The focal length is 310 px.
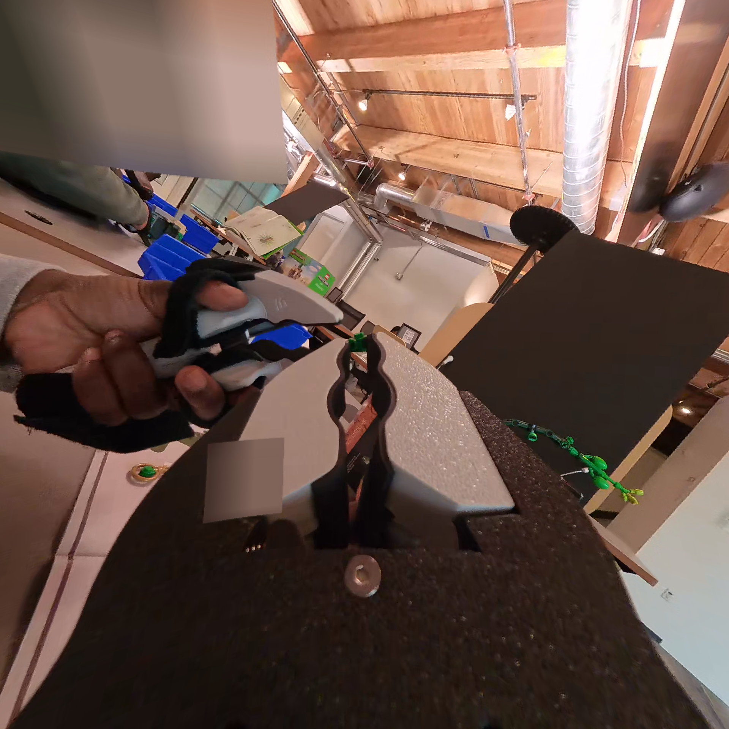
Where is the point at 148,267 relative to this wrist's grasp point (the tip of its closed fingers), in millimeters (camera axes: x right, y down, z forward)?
(-394, -166, 416)

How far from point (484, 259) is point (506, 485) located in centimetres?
556.8

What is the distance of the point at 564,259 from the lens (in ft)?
1.876

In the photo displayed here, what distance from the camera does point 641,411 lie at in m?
0.411

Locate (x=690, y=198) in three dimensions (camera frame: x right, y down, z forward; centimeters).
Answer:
(224.0, -114.4, 210.2)

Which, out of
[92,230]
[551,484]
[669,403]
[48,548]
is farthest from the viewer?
[92,230]

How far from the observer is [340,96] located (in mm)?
4347

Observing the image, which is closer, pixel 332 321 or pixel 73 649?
pixel 73 649

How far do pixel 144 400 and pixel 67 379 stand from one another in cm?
3.1

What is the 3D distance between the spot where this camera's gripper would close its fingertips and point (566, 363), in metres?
0.460

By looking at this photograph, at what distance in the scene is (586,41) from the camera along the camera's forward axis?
4.895 feet

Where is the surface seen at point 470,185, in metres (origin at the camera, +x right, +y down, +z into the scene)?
(1.509, -2.551, 4.350)

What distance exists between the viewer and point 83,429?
14.5 centimetres

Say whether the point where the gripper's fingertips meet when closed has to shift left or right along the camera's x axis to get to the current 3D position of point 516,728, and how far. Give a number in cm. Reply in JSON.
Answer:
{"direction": "right", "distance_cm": 2.0}

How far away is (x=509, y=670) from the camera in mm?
40

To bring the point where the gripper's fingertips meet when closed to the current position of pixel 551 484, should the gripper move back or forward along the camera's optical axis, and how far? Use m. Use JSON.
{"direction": "back", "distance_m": 0.076}

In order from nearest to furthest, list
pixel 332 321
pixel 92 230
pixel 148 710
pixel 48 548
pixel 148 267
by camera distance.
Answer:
pixel 148 710, pixel 332 321, pixel 48 548, pixel 148 267, pixel 92 230

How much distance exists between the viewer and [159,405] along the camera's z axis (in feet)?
0.523

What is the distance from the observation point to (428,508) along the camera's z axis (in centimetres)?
6.5

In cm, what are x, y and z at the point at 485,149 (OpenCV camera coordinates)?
(138.6, -245.4, 349.5)

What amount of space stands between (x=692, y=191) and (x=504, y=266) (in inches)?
113.40

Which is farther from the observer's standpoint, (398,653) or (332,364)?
(332,364)

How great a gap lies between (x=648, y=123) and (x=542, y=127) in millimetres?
2059

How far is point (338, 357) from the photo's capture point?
110 mm

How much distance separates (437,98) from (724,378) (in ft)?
16.835

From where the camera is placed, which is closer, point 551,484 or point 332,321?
point 551,484

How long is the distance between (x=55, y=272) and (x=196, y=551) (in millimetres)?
196
